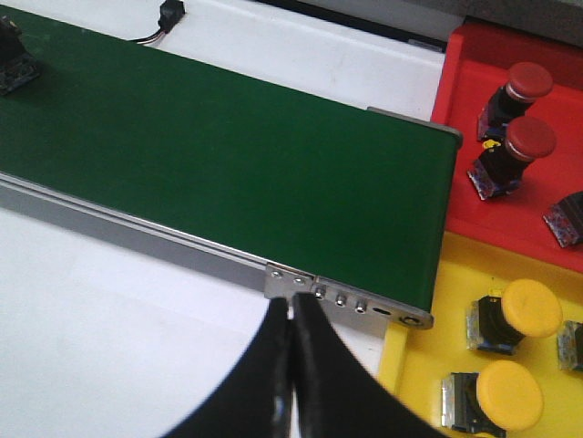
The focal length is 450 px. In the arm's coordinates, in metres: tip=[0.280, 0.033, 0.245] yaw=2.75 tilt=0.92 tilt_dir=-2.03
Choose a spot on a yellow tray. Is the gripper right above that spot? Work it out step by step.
Yellow tray: at (420, 358)
Where the gripper would land: (271, 431)
Offset right in the image ≈ 0.112 m
Offset up in the image ≈ 0.048 m
Image right, in the arm's axes = (cos(yaw), sin(yaw)) = (cos(2.75), sin(2.75)) = (-0.924, 0.382)
Image up, in the arm's axes = (-sin(yaw), cos(yaw)) = (-0.382, -0.924)
Move = offset right * image right + offset up * image up = 0.112 * (-0.924, 0.382) + 0.048 * (-0.382, -0.924) = (-0.122, -0.002) m
Target = tip + move = (0.280, 0.033) + (-0.122, -0.002) = (0.158, 0.031) m
Distance to move = sqrt((-0.122)^2 + (-0.002)^2) = 0.122 m
Lined up (within 0.02 m)? 0.122 >= 0.02, so no
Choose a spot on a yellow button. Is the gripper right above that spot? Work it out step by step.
Yellow button: at (508, 392)
Where the gripper would land: (271, 431)
Offset right in the image ≈ 0.134 m
Offset up in the image ≈ 0.011 m
Image right, in the arm's axes = (cos(yaw), sin(yaw)) = (cos(2.75), sin(2.75)) = (-0.924, 0.382)
Image up, in the arm's axes = (-sin(yaw), cos(yaw)) = (-0.382, -0.924)
Move = offset right * image right + offset up * image up = 0.134 * (-0.924, 0.382) + 0.011 * (-0.382, -0.924) = (-0.128, 0.041) m
Target = tip + move = (0.280, 0.033) + (-0.128, 0.041) = (0.152, 0.074) m
Distance to move = sqrt((-0.128)^2 + 0.041^2) = 0.134 m
Lined up (within 0.02 m)? 0.134 >= 0.02, so no
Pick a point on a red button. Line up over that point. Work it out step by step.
Red button: at (531, 81)
Where the gripper would land: (271, 431)
Offset right in the image ≈ 0.212 m
Offset up in the image ≈ 0.251 m
Image right, in the arm's axes = (cos(yaw), sin(yaw)) = (cos(2.75), sin(2.75)) = (-0.924, 0.382)
Image up, in the arm's axes = (-sin(yaw), cos(yaw)) = (-0.382, -0.924)
Move = offset right * image right + offset up * image up = 0.212 * (-0.924, 0.382) + 0.251 * (-0.382, -0.924) = (-0.292, -0.151) m
Target = tip + move = (0.280, 0.033) + (-0.292, -0.151) = (-0.012, -0.118) m
Distance to move = sqrt((-0.292)^2 + (-0.151)^2) = 0.329 m
Already lined up (within 0.02 m)? 0.329 >= 0.02, so no
